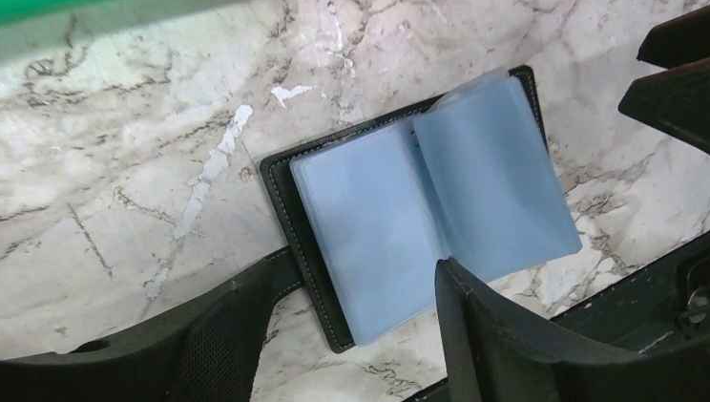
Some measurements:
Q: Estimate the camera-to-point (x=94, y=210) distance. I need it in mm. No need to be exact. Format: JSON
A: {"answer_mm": 164}
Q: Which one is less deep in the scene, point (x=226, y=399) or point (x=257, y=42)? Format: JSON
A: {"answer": "point (x=226, y=399)"}
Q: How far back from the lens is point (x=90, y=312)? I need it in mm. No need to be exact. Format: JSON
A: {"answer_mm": 167}
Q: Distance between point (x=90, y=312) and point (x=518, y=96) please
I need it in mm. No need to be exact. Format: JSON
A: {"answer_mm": 200}
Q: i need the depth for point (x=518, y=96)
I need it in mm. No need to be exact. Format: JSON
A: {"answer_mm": 181}
